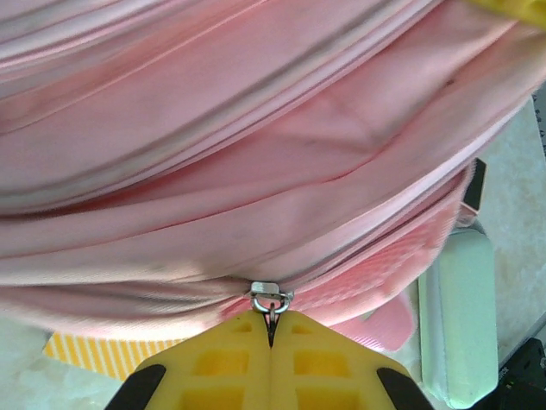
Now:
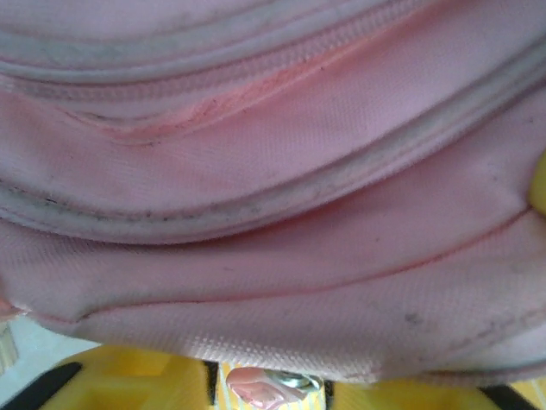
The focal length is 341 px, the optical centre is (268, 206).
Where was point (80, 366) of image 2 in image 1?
on the gripper
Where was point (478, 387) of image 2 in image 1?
on the gripper
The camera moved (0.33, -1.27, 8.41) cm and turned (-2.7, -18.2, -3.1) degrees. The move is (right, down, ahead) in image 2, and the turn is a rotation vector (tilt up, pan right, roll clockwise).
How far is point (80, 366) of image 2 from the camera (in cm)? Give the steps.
Match in image 1: it moves with the camera, so can't triangulate
Depth ≈ 6.3 cm
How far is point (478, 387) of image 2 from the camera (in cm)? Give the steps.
Match in image 1: it moves with the camera, so can't triangulate
Depth ≈ 5.8 cm
